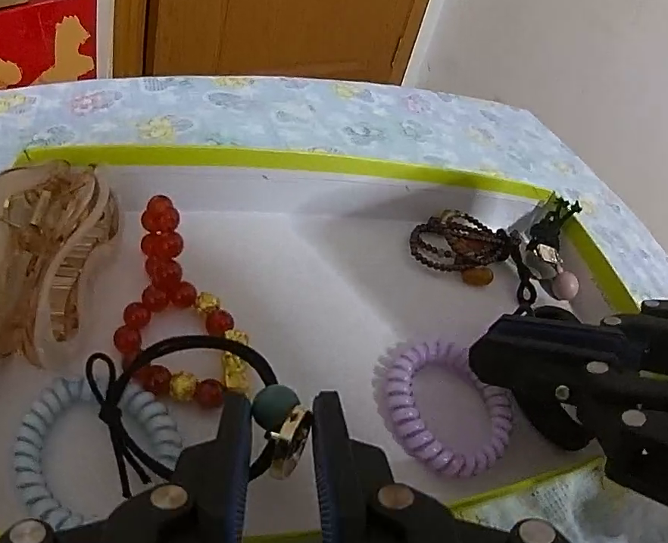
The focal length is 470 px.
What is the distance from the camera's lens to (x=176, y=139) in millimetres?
241

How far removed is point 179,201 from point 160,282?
0.056 m

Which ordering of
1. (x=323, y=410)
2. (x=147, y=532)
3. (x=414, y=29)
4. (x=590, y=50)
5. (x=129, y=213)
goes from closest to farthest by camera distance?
(x=147, y=532)
(x=323, y=410)
(x=129, y=213)
(x=590, y=50)
(x=414, y=29)

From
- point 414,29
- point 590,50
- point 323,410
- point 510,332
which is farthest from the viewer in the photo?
point 414,29

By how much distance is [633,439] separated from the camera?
9.1cm

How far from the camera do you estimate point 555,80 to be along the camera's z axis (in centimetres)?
110.4

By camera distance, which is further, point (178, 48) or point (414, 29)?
point (414, 29)

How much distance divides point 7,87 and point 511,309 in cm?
68.5

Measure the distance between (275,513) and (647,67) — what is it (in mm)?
1262

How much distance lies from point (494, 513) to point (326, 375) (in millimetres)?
80

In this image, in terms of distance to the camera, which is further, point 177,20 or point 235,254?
point 177,20

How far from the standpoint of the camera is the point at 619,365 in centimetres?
12.2

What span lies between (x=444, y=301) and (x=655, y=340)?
9.6 cm

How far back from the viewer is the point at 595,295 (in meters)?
0.221

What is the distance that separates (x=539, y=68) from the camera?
3.690 feet

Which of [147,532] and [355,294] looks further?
[355,294]

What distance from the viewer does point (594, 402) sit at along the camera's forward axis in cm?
11.3

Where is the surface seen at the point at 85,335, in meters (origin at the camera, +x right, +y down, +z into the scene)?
(-0.084, 0.021, 0.141)

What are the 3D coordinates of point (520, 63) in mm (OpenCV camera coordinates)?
(547, -588, 1161)

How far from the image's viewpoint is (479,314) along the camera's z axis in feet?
0.678

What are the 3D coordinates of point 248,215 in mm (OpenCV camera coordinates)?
(-39, -26, 209)

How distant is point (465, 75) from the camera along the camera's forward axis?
4.317 feet

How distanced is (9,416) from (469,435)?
15.8 centimetres
